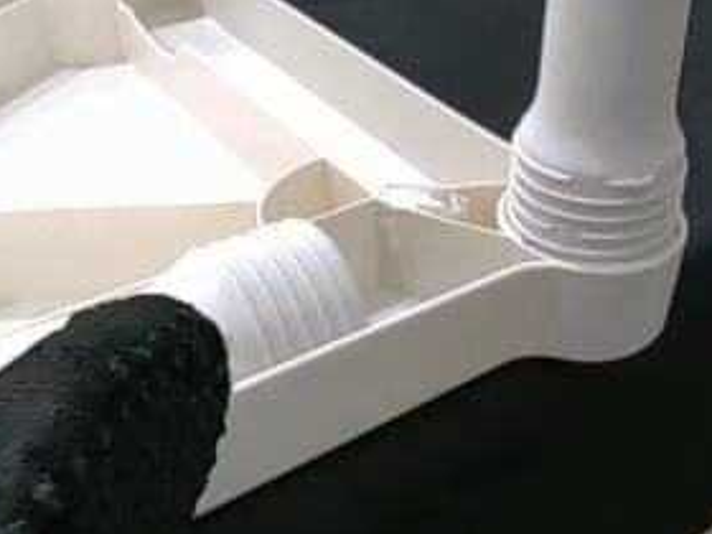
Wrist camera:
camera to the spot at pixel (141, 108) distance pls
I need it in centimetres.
41.8 cm.
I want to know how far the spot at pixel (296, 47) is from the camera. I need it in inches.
16.6 in.
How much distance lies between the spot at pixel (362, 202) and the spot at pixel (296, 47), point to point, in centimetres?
14.4 cm.
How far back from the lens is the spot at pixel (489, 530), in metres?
0.280 m.
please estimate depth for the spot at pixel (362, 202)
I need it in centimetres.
29.9 cm.
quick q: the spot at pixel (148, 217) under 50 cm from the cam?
Yes.
